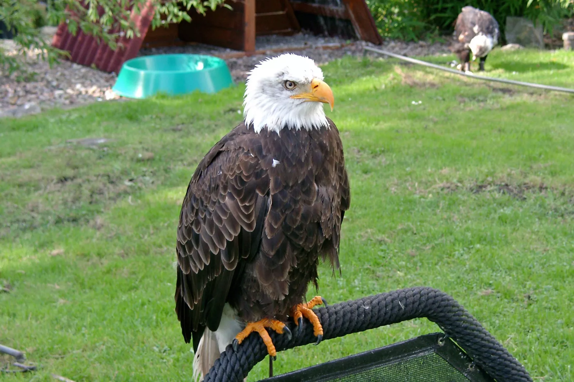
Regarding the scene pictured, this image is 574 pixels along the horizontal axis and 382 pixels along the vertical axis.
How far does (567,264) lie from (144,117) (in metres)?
5.15

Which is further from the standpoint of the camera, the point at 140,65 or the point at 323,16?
the point at 323,16

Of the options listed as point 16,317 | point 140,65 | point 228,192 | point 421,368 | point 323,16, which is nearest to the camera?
point 421,368

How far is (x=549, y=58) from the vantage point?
969 cm

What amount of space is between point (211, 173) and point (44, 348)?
188cm

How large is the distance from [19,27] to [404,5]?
958 cm

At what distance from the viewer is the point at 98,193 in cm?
546

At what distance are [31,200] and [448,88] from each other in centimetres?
541

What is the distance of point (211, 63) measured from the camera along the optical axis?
898 centimetres

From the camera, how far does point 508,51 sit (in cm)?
1030

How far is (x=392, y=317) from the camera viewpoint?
1.83 m

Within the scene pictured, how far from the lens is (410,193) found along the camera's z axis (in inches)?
203

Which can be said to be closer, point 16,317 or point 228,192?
point 228,192

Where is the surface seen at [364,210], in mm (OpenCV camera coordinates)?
(622, 153, 4902)

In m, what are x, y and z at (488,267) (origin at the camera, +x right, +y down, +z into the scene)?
(1.34, 0.51, 4.08)

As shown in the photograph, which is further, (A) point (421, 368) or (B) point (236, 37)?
(B) point (236, 37)

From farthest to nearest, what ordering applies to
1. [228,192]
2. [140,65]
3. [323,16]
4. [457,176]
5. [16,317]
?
1. [323,16]
2. [140,65]
3. [457,176]
4. [16,317]
5. [228,192]

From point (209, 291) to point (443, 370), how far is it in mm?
995

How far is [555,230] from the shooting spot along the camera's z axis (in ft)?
14.6

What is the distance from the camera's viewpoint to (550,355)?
10.6ft

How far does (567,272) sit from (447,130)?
9.36 feet

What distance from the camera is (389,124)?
681cm

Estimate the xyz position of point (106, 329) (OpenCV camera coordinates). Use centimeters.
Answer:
(-108, 83, 366)
